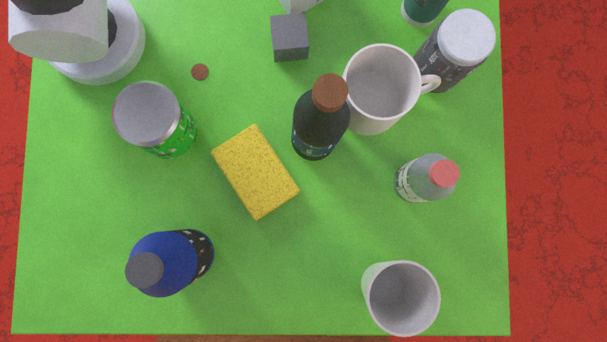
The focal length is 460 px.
Which one is closer up, the can at column 154, row 119 or the sponge at column 255, row 172?
The can, by the look of it.

So how far away from us is the coin at column 200, row 72 in this picture? Report lengths in cm.
I'd say 62.0 cm.

Of the point at column 427, row 338 and the point at column 427, row 26, is the latter farther from the camera?
no

Less than 110 cm between the lens and the point at column 375, row 55?
yes

Estimate the distance from the camera to the point at column 420, row 314. Report lengths in cm.
Approximately 51.9 cm.

